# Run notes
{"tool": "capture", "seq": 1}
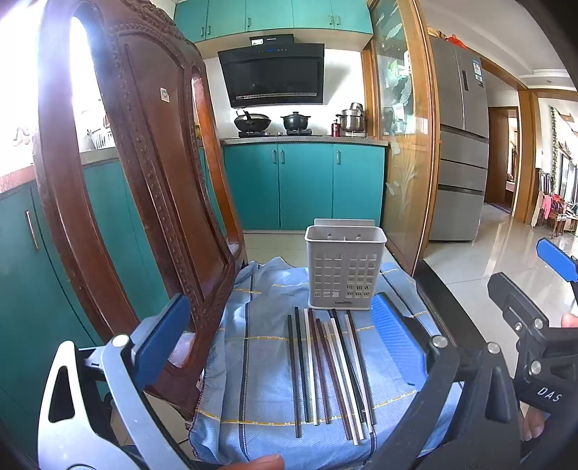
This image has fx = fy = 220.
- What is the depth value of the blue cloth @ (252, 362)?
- Around 31.1 centimeters
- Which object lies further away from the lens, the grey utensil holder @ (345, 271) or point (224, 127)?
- Point (224, 127)
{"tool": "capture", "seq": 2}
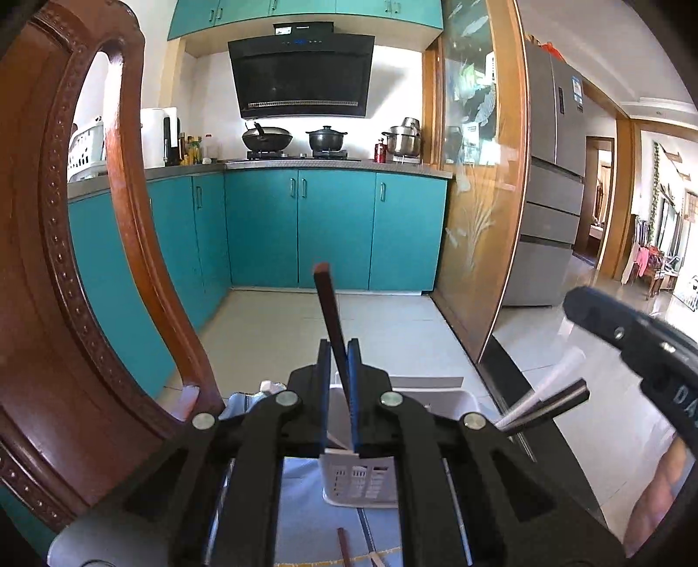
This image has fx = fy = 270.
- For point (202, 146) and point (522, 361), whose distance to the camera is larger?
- Point (202, 146)
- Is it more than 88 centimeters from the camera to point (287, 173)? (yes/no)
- Yes
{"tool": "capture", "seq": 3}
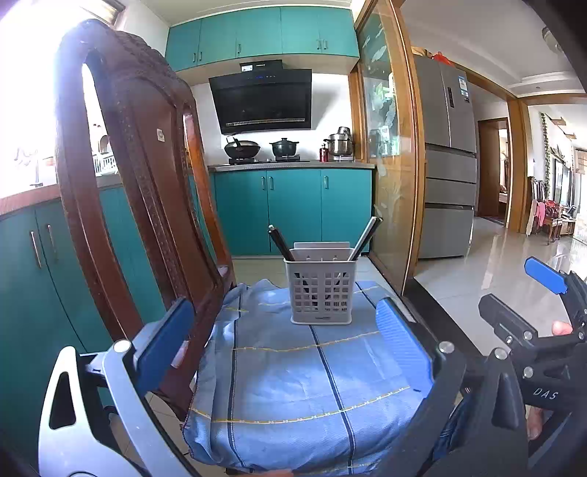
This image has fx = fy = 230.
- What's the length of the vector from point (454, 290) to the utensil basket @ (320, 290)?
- Around 140.6 centimeters
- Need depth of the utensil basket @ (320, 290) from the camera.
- Around 44.6 centimeters
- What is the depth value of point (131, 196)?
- Around 24.8 centimeters
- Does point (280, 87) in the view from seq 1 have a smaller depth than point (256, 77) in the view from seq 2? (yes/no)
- No
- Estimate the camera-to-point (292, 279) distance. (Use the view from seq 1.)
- Around 51.8 centimeters
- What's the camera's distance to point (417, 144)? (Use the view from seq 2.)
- Around 163.1 centimeters
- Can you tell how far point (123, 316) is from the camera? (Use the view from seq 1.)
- Around 15.0 centimeters
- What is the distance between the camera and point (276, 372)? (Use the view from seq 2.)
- Around 101.6 centimeters
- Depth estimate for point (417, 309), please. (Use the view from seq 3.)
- Around 109.3 centimeters
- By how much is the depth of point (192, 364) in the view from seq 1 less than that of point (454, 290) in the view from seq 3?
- 101.5 centimeters
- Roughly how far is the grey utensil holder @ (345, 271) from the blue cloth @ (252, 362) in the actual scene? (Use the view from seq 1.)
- Around 22.6 centimeters
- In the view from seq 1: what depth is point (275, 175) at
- Around 168.4 centimeters
